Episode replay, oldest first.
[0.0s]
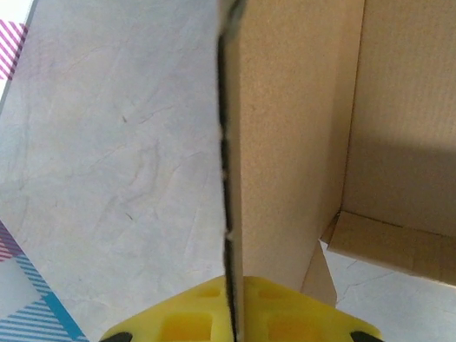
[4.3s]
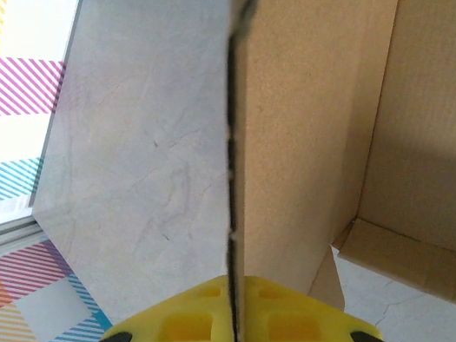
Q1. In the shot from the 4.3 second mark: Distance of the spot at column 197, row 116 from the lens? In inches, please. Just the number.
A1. 13.8

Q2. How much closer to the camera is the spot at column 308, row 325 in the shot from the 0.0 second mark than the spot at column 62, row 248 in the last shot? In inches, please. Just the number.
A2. 19.9

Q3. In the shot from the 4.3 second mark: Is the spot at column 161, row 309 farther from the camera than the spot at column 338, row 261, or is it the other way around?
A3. spot at column 338, row 261

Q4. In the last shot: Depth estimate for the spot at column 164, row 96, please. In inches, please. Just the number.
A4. 14.6

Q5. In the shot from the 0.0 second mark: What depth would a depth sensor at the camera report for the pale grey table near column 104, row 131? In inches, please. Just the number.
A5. 15.7

